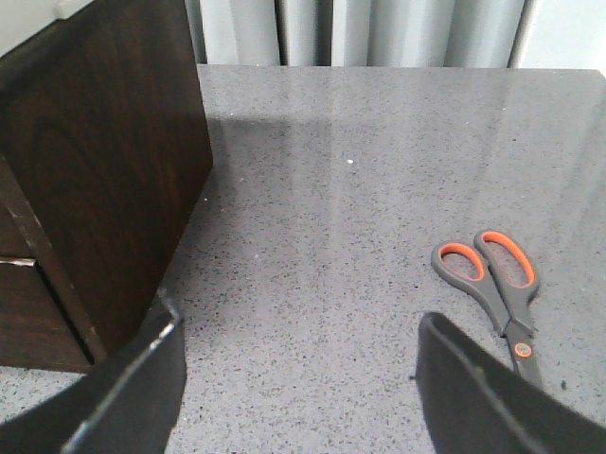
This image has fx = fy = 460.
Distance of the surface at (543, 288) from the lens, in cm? 36.7 cm.
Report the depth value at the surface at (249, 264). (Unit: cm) 39.2 cm.
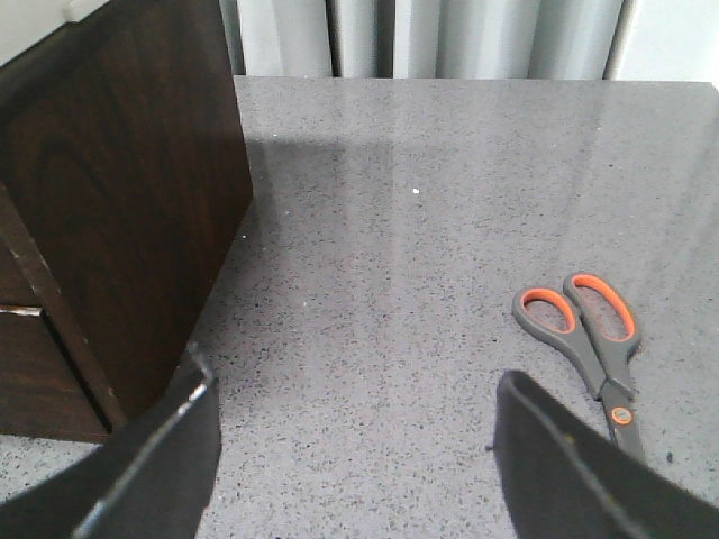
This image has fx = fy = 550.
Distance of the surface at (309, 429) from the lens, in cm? 32.2 cm.
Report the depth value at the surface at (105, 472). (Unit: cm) 7.5 cm.
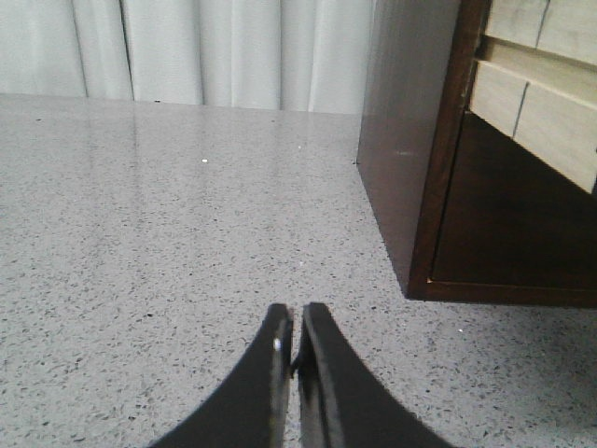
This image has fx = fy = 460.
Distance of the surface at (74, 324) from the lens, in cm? 24.2 cm.
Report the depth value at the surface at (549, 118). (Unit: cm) 16.7 cm.
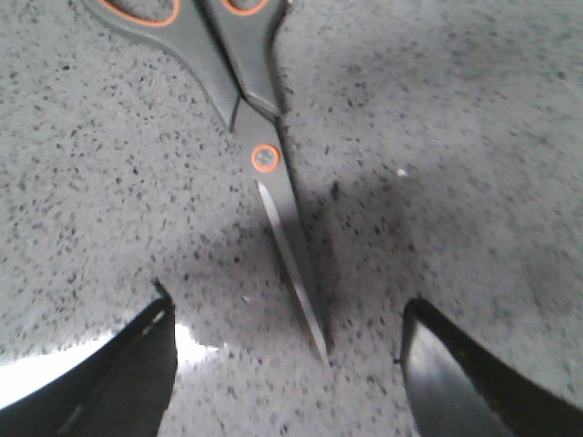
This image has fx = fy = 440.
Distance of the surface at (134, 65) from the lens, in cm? 18.1 cm.
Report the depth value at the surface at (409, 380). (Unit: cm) 11.0 cm.
